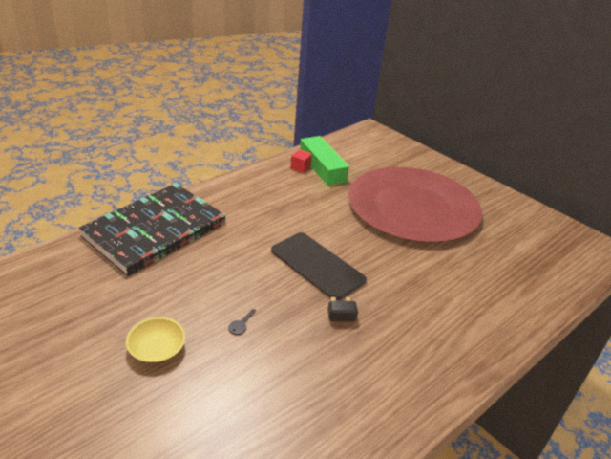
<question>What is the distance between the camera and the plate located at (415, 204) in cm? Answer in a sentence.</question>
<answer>Seen from the camera, the plate located at (415, 204) lies at a depth of 107.3 centimetres.</answer>
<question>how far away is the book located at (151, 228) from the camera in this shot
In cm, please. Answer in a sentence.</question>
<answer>As far as I can tell, the book located at (151, 228) is 92.9 centimetres from the camera.</answer>
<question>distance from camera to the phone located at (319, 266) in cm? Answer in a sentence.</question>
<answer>Relative to the camera, the phone located at (319, 266) sits at a depth of 90.0 centimetres.</answer>
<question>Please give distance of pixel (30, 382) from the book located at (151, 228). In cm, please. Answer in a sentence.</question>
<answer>Measured in 3D, the distance from pixel (30, 382) to the book located at (151, 228) is 32.4 centimetres.</answer>
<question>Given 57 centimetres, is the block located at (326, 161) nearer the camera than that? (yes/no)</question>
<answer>No.</answer>
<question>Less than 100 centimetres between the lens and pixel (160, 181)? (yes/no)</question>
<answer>No.</answer>
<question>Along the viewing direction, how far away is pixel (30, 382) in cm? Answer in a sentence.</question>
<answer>Measured from the camera, pixel (30, 382) is 68.8 centimetres away.</answer>
